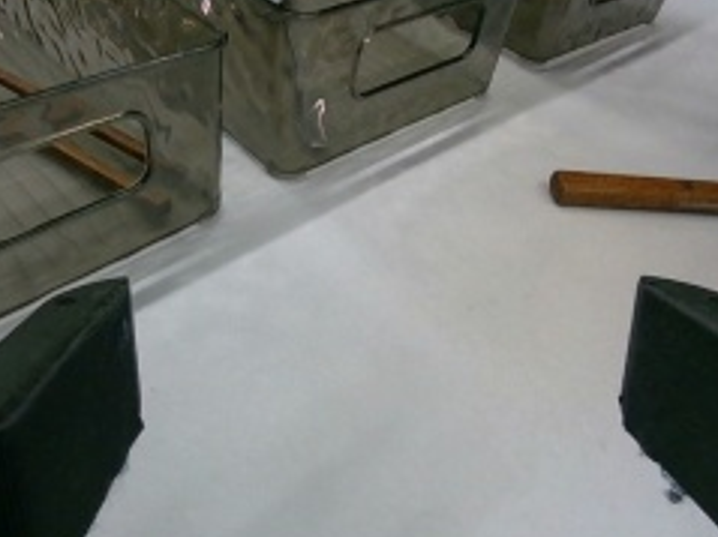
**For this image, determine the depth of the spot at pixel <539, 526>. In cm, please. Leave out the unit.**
19.1

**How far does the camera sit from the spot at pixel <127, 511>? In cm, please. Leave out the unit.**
17.5

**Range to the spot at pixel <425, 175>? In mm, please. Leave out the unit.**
304

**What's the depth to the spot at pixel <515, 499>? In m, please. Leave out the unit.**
0.196

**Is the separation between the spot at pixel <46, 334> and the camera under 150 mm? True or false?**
true

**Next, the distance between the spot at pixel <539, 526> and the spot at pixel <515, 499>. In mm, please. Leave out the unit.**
10

